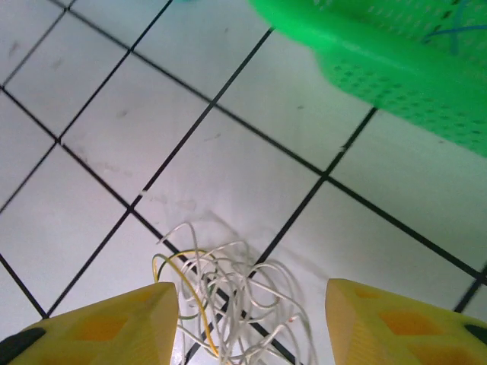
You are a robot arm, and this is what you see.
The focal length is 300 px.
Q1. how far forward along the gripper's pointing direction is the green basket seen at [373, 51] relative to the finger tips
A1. Approximately 4.5 centimeters

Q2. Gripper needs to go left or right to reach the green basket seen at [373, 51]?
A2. Right

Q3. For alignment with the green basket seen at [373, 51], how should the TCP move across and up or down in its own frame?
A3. Right: 4.2 centimeters; up: 6.8 centimeters

